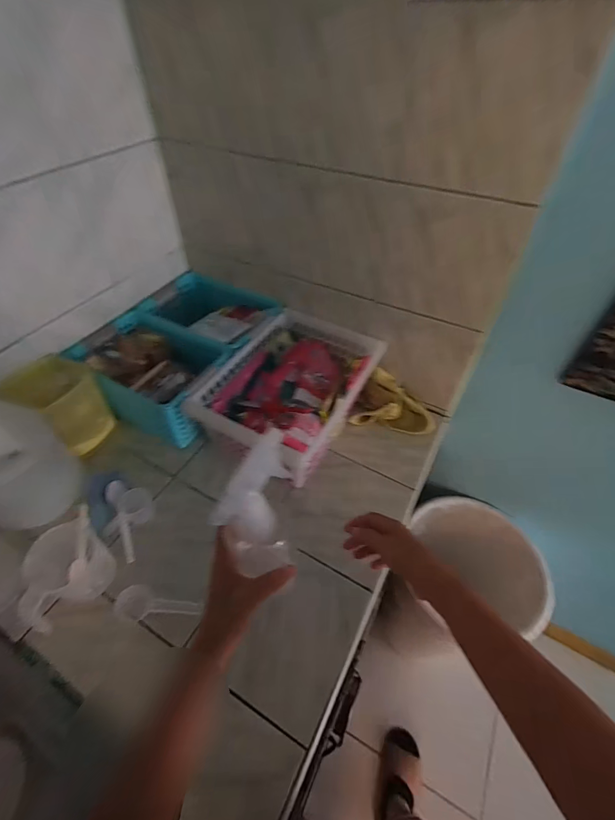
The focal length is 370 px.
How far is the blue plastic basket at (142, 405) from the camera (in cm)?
74.3
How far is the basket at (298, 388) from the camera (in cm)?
72.3
